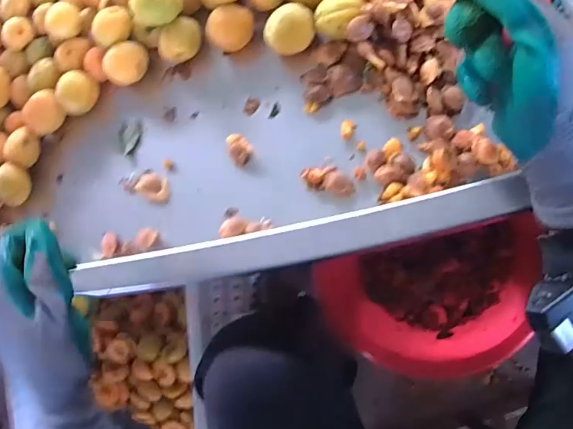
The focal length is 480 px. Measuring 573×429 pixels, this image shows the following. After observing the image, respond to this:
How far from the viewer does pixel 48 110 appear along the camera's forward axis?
0.45 meters

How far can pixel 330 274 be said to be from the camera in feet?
1.79

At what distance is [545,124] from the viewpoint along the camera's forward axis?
217 millimetres

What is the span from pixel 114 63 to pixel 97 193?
0.433ft

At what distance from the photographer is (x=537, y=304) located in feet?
0.79

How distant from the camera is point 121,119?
1.494ft

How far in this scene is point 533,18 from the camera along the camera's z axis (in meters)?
0.20

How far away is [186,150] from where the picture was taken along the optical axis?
0.43 metres

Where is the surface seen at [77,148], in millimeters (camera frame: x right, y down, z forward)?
(-223, -67, 470)

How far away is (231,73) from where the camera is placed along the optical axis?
0.43 metres

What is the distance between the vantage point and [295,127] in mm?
405

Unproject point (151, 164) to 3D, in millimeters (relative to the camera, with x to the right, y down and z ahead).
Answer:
(-129, -47, 442)

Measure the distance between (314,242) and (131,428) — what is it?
0.19 metres

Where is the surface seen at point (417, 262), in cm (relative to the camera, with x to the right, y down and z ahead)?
(18.5, 7.1, 65.7)
